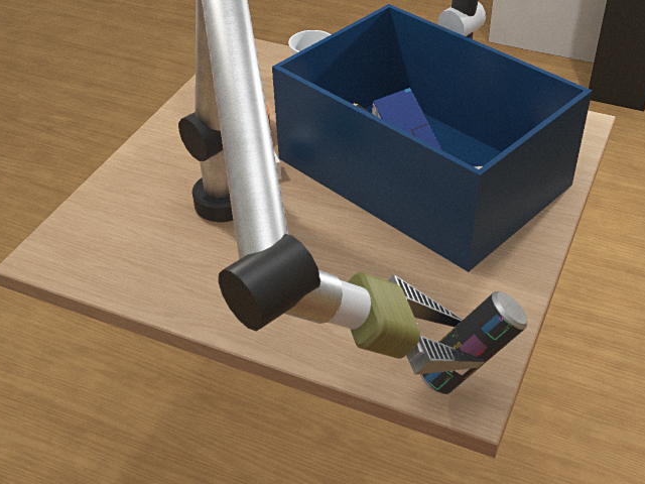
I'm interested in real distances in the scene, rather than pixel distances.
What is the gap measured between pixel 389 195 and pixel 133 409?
103.5 centimetres

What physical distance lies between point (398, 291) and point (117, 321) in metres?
0.438

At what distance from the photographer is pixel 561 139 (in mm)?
1228

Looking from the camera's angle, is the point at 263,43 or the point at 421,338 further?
the point at 263,43

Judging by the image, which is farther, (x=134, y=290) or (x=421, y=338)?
(x=134, y=290)

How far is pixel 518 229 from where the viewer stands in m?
1.266

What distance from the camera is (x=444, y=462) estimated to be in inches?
74.36

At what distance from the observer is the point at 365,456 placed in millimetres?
1906

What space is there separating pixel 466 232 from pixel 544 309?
14.4 centimetres

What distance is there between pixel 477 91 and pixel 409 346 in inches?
23.92

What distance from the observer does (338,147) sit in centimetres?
127.8

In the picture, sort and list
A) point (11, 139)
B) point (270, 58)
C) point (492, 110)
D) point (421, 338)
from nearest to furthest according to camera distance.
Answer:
point (421, 338)
point (492, 110)
point (270, 58)
point (11, 139)

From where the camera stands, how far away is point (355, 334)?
88.7cm

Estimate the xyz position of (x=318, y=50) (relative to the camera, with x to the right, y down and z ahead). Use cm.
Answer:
(-0.5, -29.2, 134.2)

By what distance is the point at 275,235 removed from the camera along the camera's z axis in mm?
825

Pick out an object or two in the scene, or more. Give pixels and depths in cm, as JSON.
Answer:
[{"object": "can", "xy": [480, 337], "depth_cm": 96.7}]

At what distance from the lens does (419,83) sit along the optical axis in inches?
57.34

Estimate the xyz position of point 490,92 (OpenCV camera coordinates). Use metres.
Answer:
(0.260, -0.232, 1.354)
